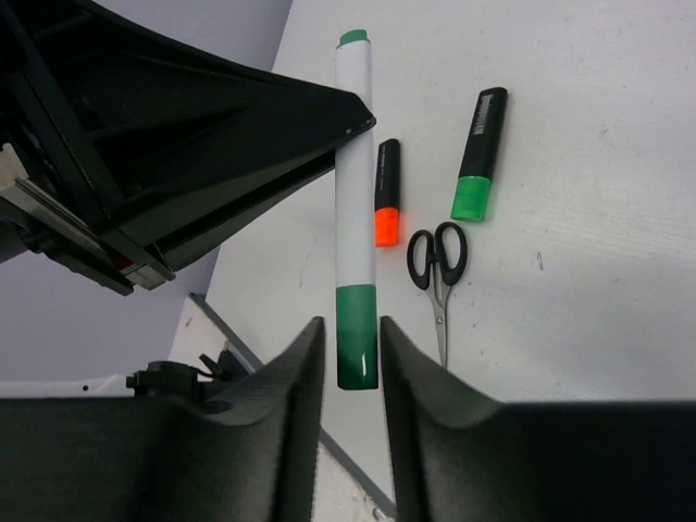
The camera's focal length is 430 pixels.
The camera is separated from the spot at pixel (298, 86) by 5.0 in.
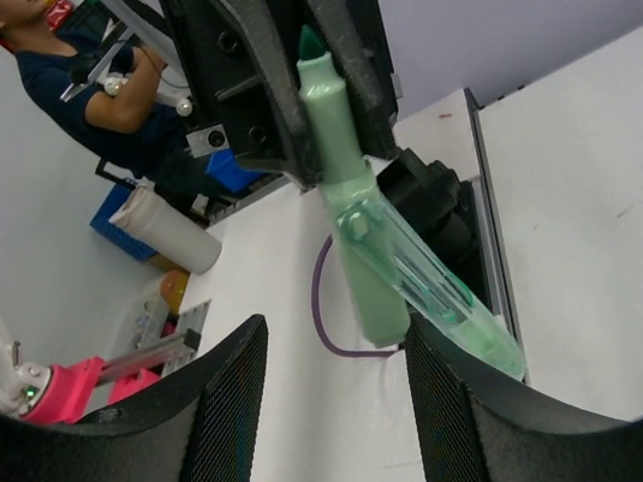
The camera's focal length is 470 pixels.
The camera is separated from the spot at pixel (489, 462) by 2.5 in.
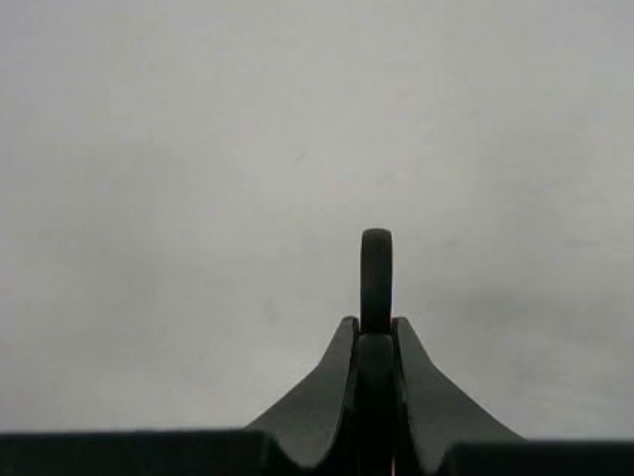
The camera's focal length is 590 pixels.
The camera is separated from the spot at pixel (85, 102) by 16.8 in.
